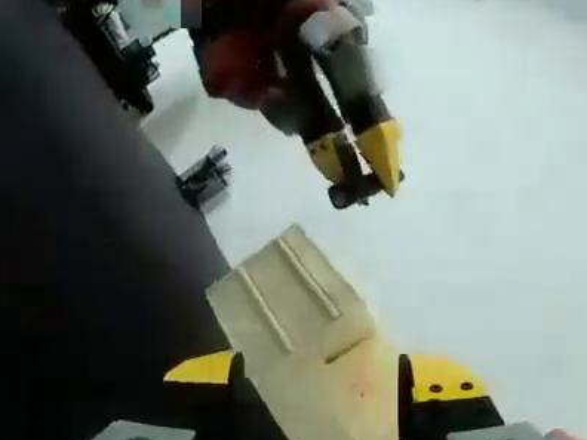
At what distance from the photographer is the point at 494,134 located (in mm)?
607

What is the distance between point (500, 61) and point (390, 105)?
1.416 ft

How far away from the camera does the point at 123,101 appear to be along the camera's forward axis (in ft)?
3.823

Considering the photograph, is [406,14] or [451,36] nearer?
[451,36]

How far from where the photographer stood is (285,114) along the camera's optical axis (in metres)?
0.211

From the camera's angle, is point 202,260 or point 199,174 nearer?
point 202,260

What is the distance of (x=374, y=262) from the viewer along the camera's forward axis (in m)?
0.554

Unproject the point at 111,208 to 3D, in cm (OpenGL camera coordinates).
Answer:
(-17.8, 1.0, -27.1)

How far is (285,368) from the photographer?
0.981 ft

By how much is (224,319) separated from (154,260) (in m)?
0.110

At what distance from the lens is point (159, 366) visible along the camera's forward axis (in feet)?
0.585

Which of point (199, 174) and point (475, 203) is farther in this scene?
point (199, 174)

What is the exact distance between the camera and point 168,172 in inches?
26.70

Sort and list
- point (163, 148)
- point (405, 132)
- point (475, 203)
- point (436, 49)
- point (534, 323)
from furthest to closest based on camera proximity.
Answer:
point (163, 148), point (436, 49), point (405, 132), point (475, 203), point (534, 323)

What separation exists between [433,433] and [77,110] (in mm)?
438

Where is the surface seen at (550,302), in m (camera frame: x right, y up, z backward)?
(0.430, -0.147, -0.388)

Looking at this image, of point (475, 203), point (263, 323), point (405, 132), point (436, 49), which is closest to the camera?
point (263, 323)

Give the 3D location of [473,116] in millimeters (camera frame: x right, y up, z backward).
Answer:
(441, 258, -656)

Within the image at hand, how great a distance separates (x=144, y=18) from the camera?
1871 mm

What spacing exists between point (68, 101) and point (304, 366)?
404 millimetres

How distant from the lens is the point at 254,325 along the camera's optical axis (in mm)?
338

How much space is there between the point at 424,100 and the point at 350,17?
681 mm

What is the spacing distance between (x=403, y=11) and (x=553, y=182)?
1.028 m
